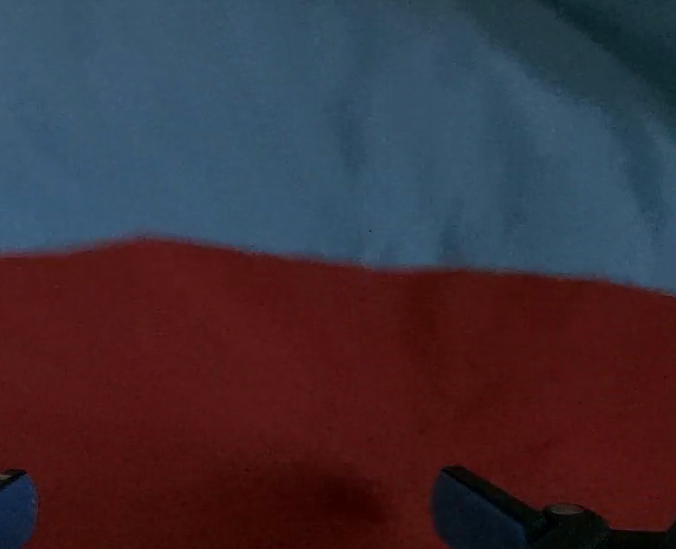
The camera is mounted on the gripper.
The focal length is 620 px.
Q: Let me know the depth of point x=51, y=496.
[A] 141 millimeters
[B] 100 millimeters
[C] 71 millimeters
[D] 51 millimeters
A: [A]
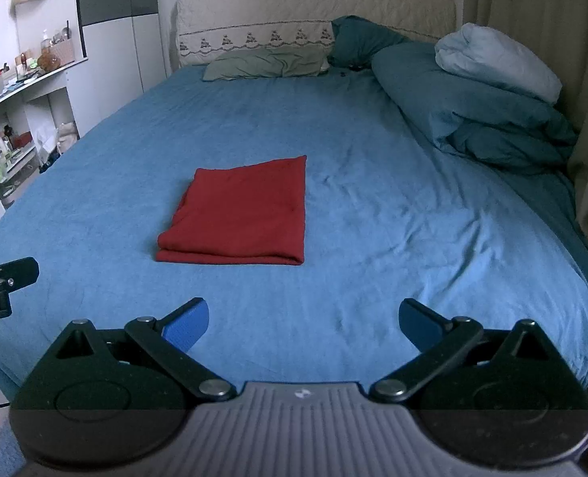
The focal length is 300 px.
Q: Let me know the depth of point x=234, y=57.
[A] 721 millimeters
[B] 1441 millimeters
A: [B]
